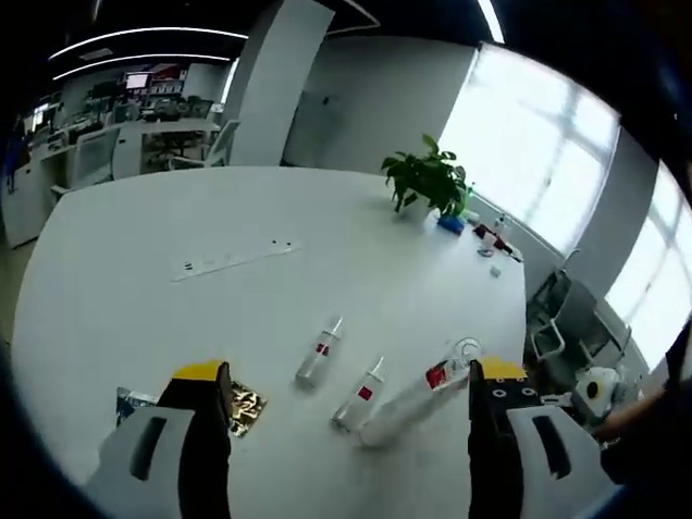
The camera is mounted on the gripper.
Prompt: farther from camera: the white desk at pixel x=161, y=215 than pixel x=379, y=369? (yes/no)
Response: yes

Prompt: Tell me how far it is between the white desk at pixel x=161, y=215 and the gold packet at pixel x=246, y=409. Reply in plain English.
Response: I get 19.4 inches.

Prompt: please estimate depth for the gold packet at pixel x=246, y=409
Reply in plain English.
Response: 8.1 inches or so.

